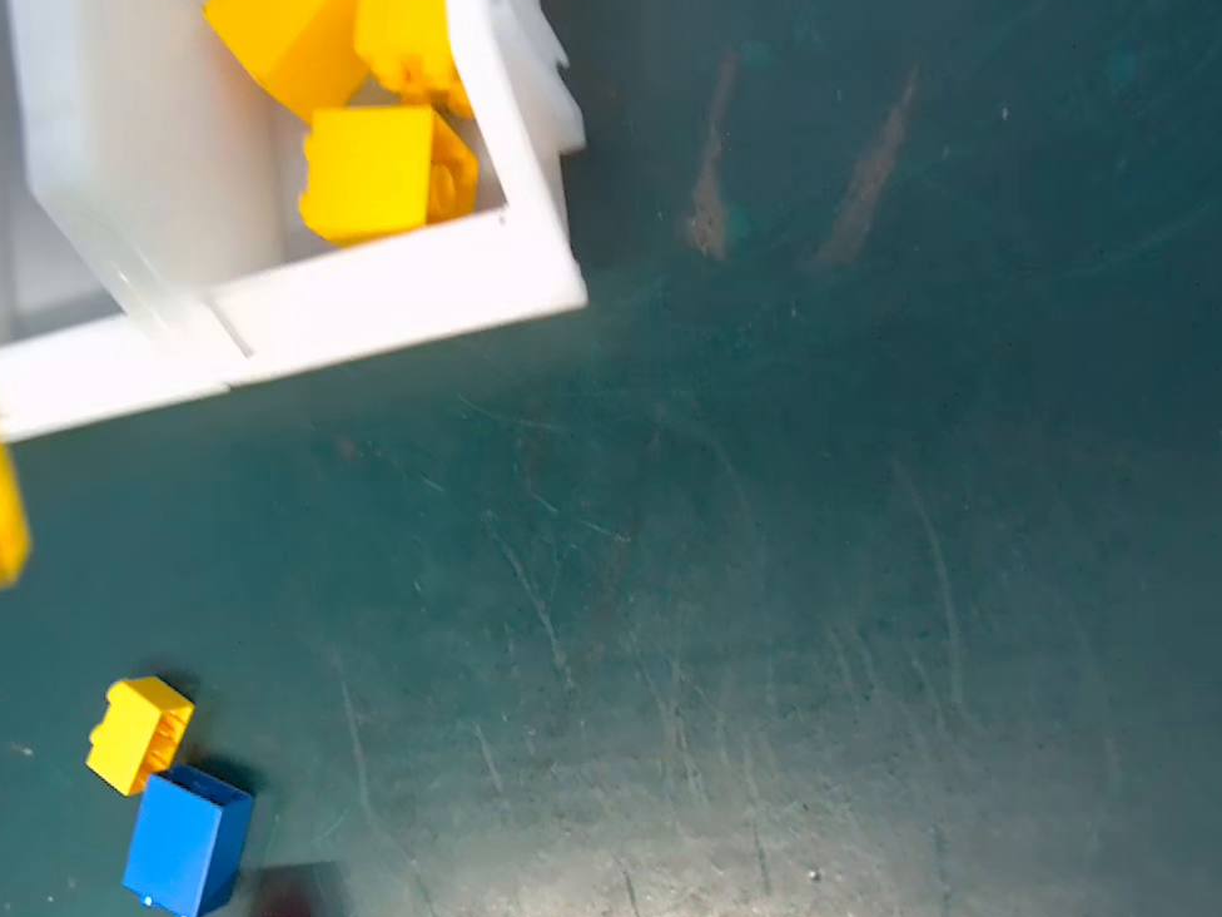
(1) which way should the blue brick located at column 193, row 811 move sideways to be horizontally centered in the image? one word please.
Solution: right
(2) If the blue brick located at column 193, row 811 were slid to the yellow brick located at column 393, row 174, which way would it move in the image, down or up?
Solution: up
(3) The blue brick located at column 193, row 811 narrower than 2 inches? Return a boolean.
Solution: true
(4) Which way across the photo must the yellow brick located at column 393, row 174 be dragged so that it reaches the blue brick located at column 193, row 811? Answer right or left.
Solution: left
